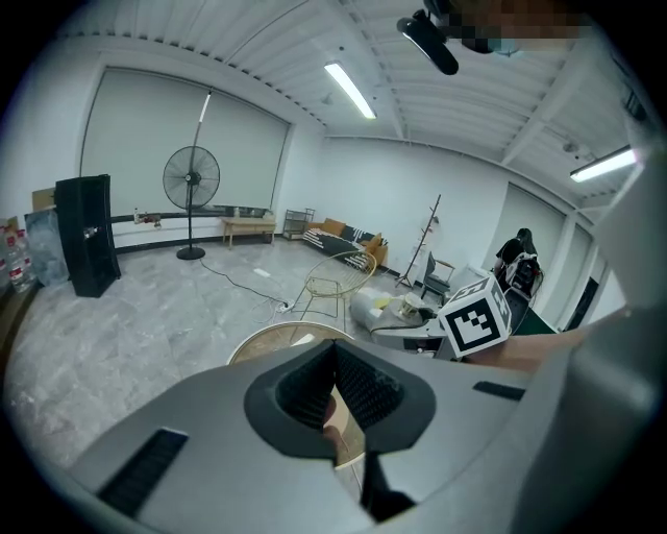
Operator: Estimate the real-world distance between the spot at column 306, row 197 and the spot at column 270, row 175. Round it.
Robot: 4 feet
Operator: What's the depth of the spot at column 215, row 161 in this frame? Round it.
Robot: 5 feet
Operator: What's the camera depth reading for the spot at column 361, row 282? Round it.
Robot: 8 feet
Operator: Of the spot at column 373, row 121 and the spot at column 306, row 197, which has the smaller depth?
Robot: the spot at column 373, row 121
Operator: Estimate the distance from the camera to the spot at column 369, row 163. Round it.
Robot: 10 feet
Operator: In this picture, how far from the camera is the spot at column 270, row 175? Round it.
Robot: 10 feet
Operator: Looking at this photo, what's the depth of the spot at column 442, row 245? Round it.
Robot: 9 feet
